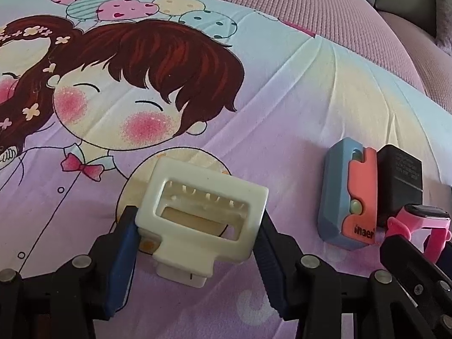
Would a 1 inch slot accommodate the cream plastic hair clip at pixel column 213, row 196 widthwise? -> no
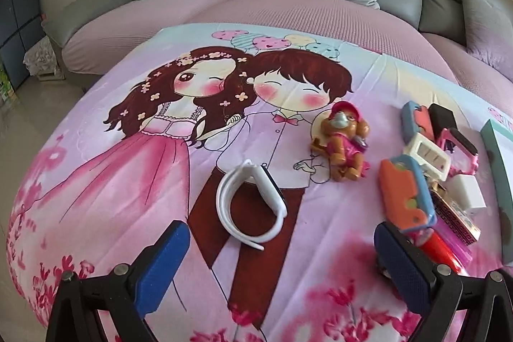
Would a 0.96 inches slot accommodate the white wristband watch at pixel column 232, row 181 widthwise? -> no
